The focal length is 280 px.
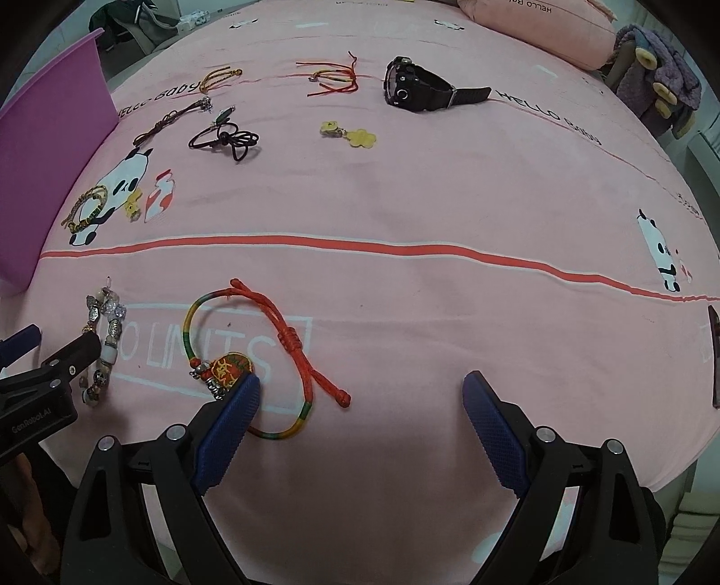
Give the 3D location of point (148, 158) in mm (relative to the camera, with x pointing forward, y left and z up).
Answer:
(173, 203, 141)

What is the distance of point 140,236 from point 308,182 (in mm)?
126

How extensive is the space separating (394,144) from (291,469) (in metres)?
0.211

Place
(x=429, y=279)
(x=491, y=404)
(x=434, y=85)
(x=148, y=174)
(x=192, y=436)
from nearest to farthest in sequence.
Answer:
1. (x=192, y=436)
2. (x=491, y=404)
3. (x=429, y=279)
4. (x=148, y=174)
5. (x=434, y=85)

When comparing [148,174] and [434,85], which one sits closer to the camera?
[148,174]

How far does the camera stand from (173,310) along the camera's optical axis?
0.125 metres

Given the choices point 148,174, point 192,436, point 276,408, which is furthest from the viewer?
point 148,174

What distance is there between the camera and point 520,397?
117 millimetres

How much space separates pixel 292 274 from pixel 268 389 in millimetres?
57

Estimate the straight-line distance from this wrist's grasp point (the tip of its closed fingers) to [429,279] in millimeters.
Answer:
60

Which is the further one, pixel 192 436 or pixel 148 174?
pixel 148 174

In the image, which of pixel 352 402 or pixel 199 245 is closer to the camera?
pixel 352 402

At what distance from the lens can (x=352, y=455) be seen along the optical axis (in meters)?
0.108

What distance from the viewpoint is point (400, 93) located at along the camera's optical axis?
0.192 m

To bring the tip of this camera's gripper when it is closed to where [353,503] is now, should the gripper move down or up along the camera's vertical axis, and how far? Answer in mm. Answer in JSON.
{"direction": "down", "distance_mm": 50}

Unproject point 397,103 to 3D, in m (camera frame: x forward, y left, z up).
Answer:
(0.202, -0.032, 0.187)

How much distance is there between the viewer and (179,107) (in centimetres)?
20.8

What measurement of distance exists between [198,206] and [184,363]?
4.01 inches

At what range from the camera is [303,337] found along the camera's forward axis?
0.124 metres

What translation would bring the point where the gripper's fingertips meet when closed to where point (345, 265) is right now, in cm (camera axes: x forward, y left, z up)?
(0.9, 1.0, 5.7)

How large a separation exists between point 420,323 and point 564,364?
9.0 centimetres

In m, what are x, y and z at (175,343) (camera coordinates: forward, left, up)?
(0.120, 0.098, -0.019)

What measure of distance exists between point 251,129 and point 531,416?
27.8 cm

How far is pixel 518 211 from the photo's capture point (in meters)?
0.159

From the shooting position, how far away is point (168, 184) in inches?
6.25

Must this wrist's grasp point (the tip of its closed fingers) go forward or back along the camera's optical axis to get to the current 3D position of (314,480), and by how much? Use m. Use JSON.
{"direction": "back", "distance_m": 0.026}

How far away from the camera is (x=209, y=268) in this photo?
134mm
